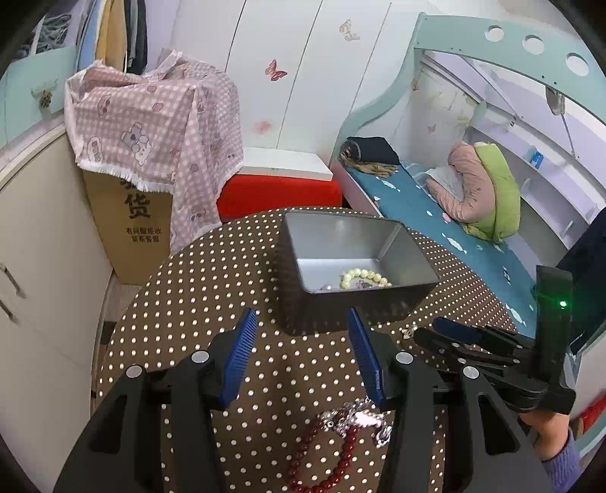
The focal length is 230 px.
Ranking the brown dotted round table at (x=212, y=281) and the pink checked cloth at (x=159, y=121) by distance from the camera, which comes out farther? the pink checked cloth
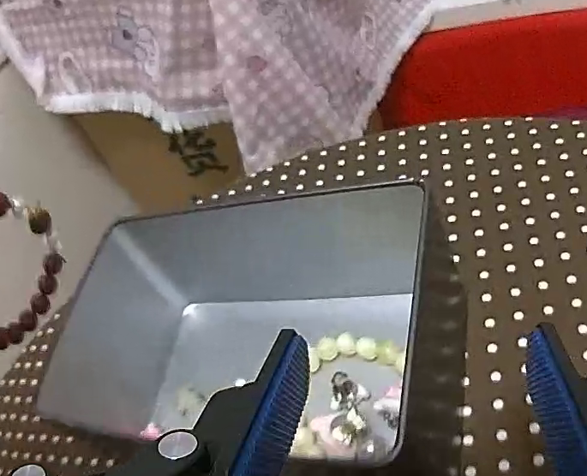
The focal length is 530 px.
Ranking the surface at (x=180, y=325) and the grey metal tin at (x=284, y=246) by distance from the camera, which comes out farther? the surface at (x=180, y=325)
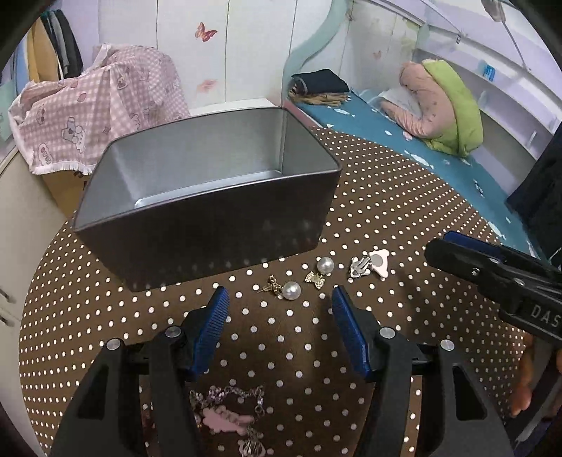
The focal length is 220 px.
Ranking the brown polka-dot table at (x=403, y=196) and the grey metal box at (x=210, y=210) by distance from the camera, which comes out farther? the brown polka-dot table
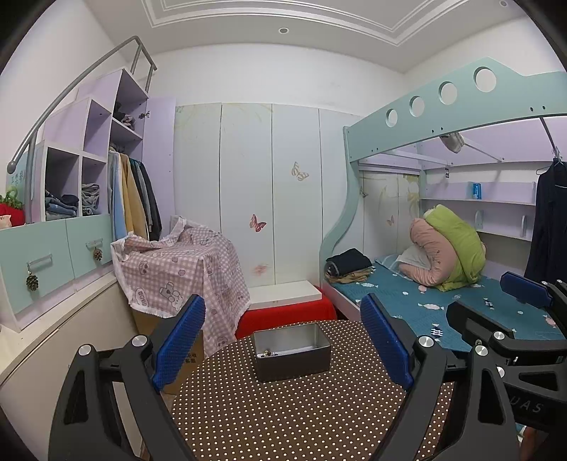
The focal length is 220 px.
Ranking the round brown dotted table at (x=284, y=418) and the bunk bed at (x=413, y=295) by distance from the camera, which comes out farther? the bunk bed
